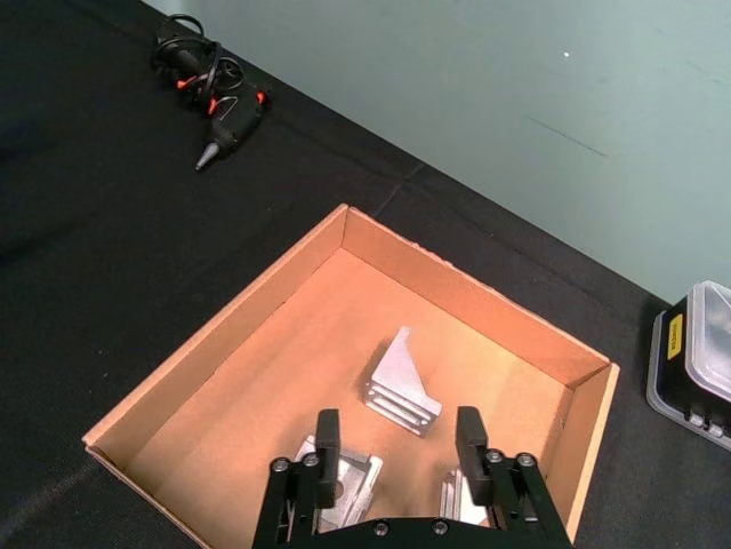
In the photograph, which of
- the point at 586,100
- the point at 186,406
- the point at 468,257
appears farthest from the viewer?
the point at 586,100

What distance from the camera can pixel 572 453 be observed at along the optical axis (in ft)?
0.796

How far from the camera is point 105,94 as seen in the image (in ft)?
1.297

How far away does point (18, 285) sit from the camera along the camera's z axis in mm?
269

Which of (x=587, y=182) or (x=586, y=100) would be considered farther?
(x=587, y=182)

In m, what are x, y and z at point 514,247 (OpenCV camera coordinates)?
(0.125, -0.023, 0.373)

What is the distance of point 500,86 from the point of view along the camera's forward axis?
0.612 metres

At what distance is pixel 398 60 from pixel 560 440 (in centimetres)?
59.6

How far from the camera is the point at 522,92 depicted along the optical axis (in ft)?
1.965

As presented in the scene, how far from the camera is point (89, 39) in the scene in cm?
44.2

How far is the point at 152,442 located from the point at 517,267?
28.2 cm

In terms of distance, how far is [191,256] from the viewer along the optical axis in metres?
0.306

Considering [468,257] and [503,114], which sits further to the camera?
[503,114]

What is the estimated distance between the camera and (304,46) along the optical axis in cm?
76.6

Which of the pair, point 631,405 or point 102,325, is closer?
point 102,325

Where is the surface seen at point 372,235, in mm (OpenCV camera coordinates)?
(6, -28, 309)

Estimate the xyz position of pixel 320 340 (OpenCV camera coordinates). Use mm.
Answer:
(-28, 41, 283)

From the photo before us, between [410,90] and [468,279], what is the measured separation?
50.3 centimetres

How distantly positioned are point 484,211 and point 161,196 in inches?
10.37

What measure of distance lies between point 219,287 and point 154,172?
0.124 m

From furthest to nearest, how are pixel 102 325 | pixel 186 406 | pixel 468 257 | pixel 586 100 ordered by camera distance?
pixel 586 100
pixel 468 257
pixel 102 325
pixel 186 406

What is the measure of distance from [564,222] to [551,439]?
48.6 cm

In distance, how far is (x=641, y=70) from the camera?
508 millimetres
